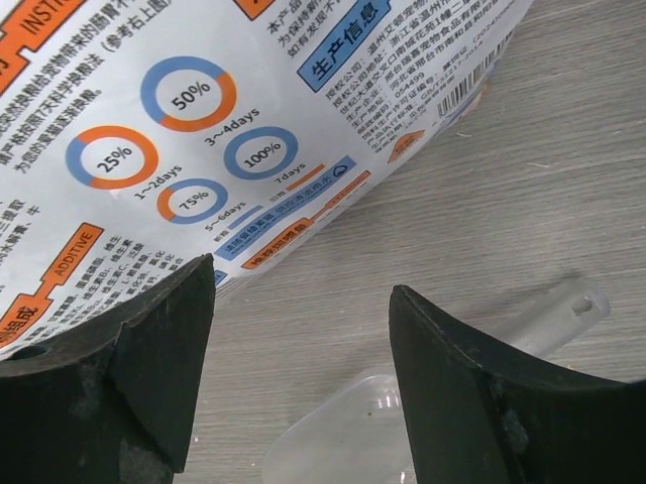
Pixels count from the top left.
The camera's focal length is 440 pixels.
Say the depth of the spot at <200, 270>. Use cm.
Roughly 14.8 centimetres.

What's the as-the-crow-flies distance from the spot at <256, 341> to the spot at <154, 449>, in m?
~0.219 metres

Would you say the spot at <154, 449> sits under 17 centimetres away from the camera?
Yes.

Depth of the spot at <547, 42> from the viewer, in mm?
The camera is 262 millimetres from the spot at <547, 42>.

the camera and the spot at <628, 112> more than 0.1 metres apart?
Yes.

